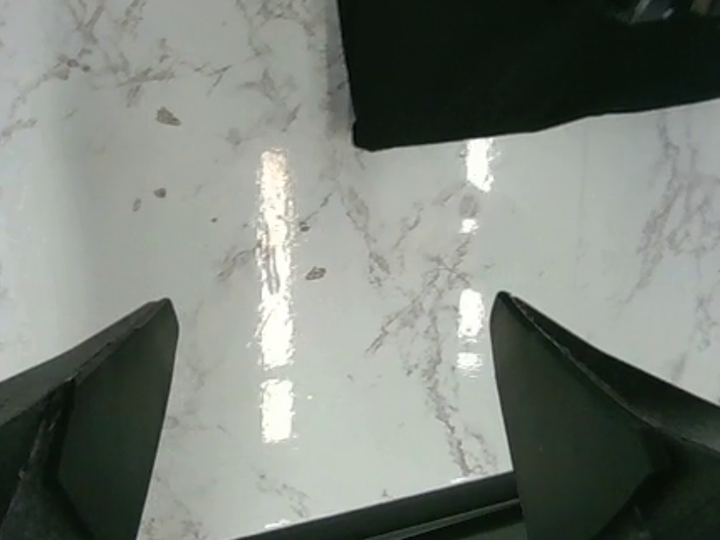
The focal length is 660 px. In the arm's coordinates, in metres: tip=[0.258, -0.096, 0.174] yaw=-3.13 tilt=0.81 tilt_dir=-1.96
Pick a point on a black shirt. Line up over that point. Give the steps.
Black shirt: pixel (497, 27)
Spot straight below the gripper: (199, 221)
Offset right in the picture ≈ 0.155 m
Offset up in the picture ≈ 0.092 m
Picture right, in the arm's axes = (cos(yaw), sin(yaw)) = (cos(-3.13), sin(-3.13)) = (-1.000, -0.012)
Picture up, in the arm's axes = (-sin(yaw), cos(yaw)) = (0.012, -1.000)
Move = offset right × picture right + offset up × picture up = 0.155 × (-1.000, -0.012) + 0.092 × (0.012, -1.000) = (-0.154, -0.094) m
New position = tip + move = (0.258, -0.096) + (-0.154, -0.094) = (0.104, -0.190) m
Distance to move = √((-0.154)² + (-0.094)²) = 0.180 m
Lined up before moving (within 0.02 m)? 0.180 ≥ 0.02, so no
